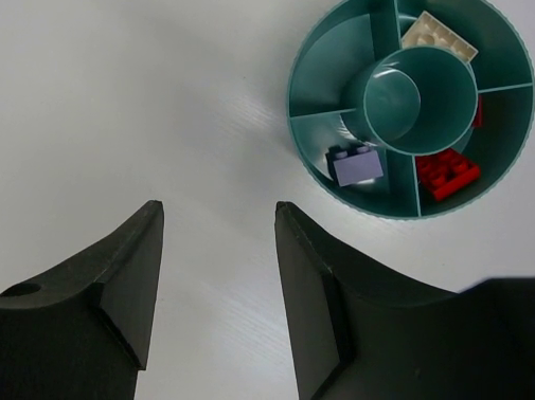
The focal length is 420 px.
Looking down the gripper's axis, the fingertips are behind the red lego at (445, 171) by 8.5 centimeters.
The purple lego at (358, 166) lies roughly 17.6 centimeters from the fingertips.
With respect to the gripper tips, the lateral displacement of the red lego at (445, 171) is 14.7 centimeters to the right.
